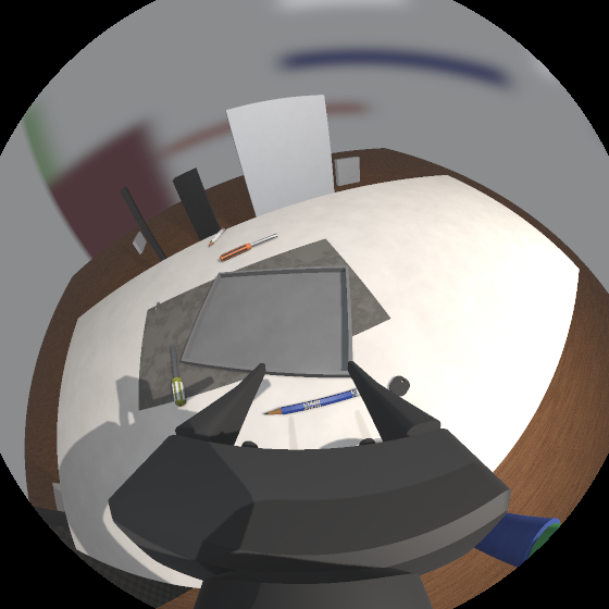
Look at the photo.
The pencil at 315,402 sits 228 mm from the camera.
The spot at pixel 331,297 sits 333 mm from the camera.
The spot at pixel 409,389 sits 227 mm from the camera.
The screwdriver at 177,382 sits 256 mm from the camera.
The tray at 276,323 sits 316 mm from the camera.
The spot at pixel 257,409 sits 240 mm from the camera.
